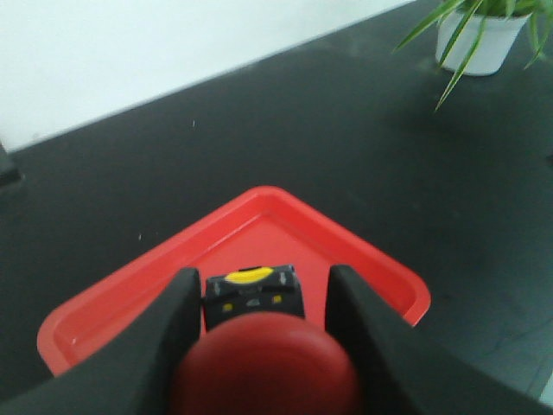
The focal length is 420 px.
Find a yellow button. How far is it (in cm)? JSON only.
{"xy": [252, 276], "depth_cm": 12.7}
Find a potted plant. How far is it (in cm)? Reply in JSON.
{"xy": [479, 30], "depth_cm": 76.8}
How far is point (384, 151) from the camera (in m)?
0.716
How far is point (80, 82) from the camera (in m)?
0.709
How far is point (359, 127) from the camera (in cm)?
76.3
